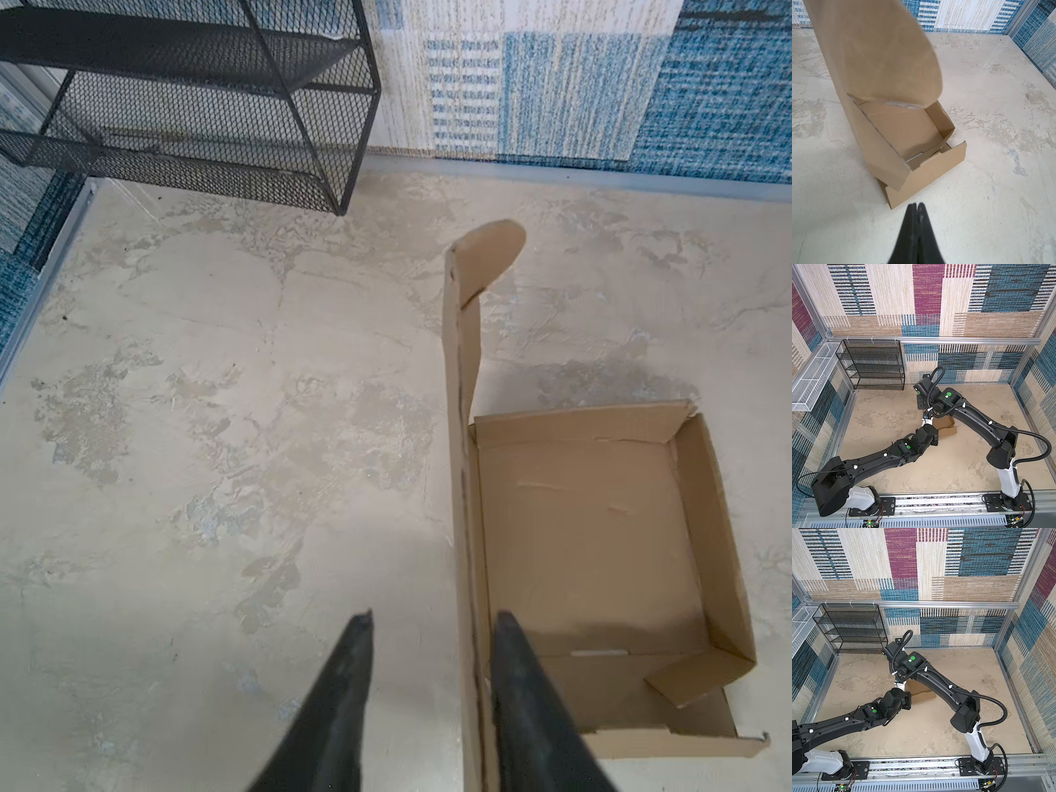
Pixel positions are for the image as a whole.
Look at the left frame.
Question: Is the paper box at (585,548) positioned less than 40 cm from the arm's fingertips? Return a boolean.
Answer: true

